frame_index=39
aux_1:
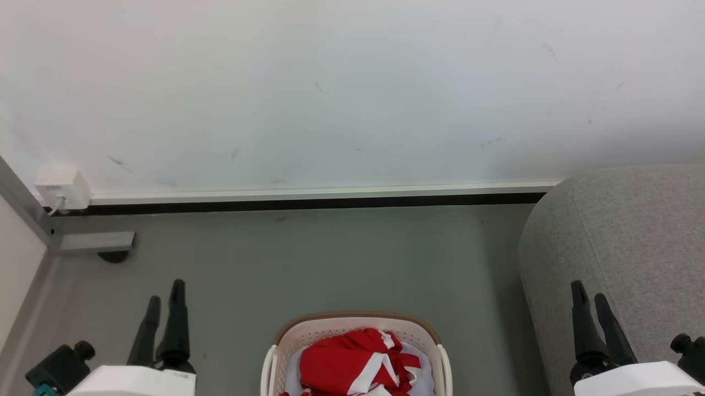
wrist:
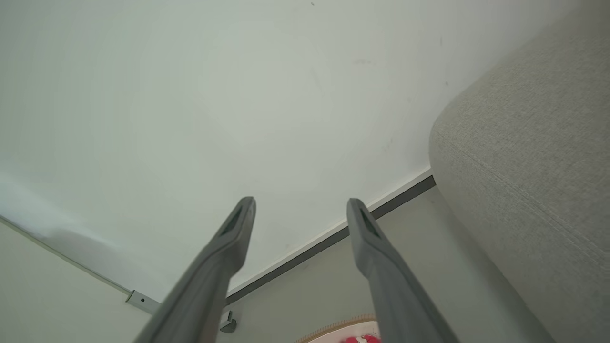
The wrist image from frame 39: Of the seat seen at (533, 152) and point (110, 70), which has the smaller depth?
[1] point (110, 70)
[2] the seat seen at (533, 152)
2
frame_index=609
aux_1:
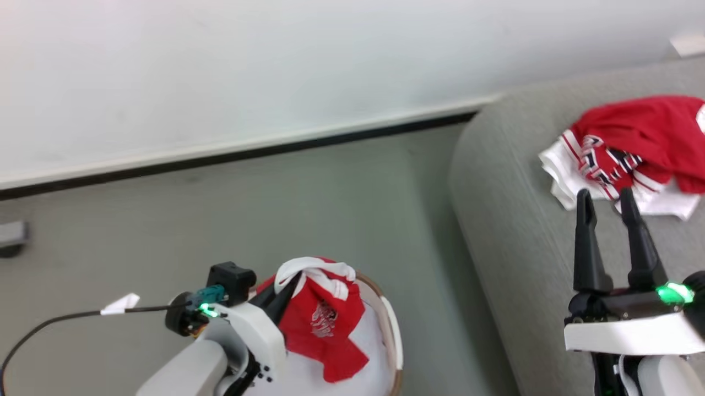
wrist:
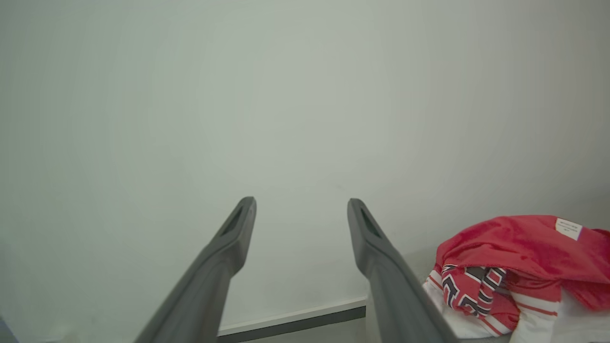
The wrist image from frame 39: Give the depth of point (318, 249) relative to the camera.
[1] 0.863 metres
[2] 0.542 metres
1
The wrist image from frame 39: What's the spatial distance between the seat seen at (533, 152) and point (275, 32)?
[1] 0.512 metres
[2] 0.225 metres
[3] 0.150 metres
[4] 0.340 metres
1
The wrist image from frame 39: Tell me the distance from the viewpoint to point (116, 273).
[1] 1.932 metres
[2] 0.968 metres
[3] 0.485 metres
2
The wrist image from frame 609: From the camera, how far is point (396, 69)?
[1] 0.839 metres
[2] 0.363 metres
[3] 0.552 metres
3
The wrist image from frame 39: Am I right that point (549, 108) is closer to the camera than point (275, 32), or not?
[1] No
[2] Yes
2
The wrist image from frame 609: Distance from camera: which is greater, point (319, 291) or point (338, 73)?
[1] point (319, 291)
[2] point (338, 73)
1
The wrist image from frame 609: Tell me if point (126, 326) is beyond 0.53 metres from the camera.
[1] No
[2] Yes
2
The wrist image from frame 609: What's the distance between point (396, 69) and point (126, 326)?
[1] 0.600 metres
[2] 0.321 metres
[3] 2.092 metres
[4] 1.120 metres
4
